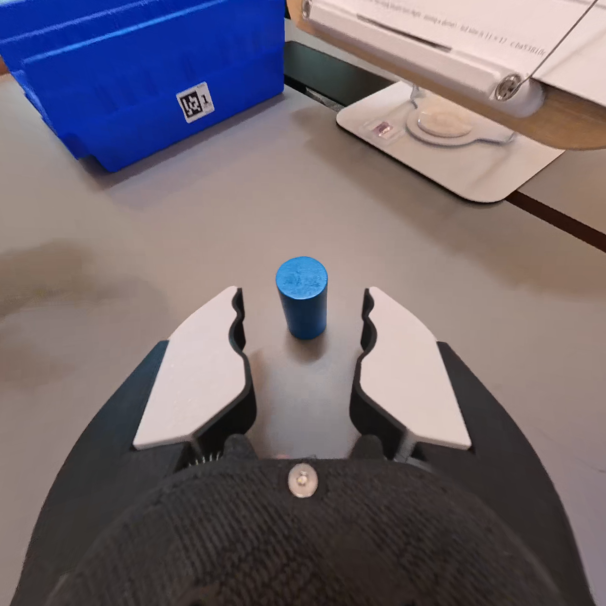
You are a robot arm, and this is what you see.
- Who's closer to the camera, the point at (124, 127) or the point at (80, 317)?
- Pretty sure it's the point at (80, 317).
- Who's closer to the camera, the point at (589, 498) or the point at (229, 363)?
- Pretty sure it's the point at (229, 363).
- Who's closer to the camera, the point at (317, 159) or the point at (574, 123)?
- Pretty sure it's the point at (574, 123).
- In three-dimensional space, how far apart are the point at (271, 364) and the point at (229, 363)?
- My estimate is 0.103 m.
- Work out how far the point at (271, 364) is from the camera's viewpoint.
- Estimated at 0.181 m.
